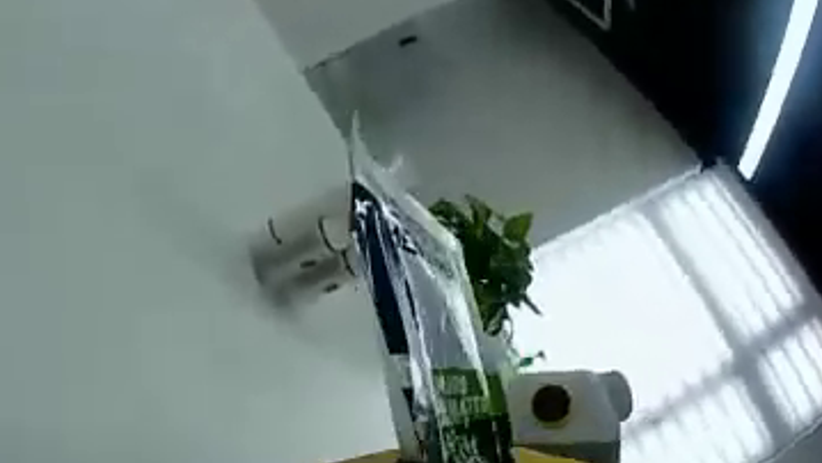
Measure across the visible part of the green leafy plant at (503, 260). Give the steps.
True span ~ 34.3 cm
Edges: (472, 195), (524, 305)
Span in the image = sqrt((524 - 472)**2 + (305 - 195)**2) = 122 px
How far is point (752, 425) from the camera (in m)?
2.122
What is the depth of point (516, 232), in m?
1.326
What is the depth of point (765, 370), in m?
2.232
